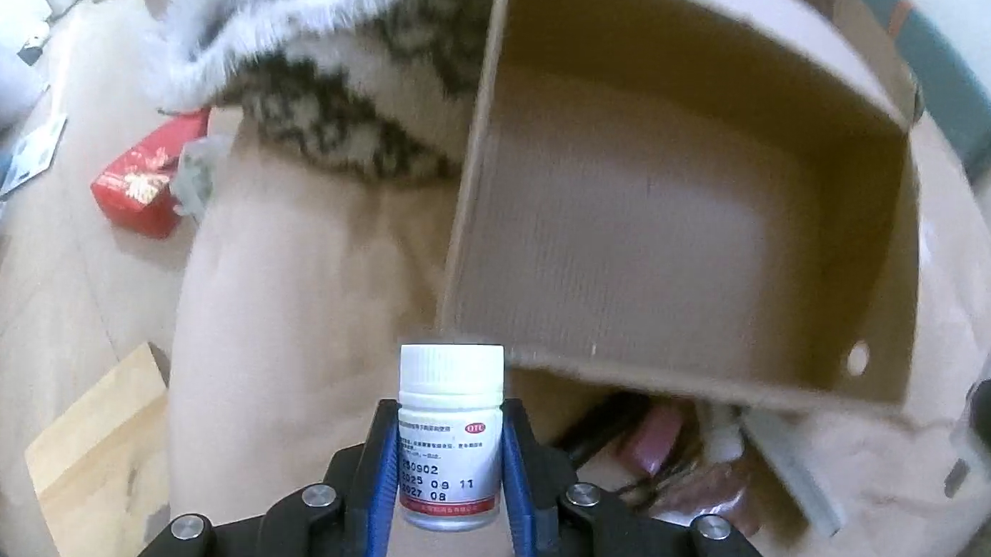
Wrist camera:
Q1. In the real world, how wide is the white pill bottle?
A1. 2.5 centimeters

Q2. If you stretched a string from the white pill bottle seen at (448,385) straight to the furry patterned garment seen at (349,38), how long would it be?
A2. 19.5 centimeters

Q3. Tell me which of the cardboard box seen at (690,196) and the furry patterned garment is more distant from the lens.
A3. the cardboard box

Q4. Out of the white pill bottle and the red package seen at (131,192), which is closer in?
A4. the white pill bottle

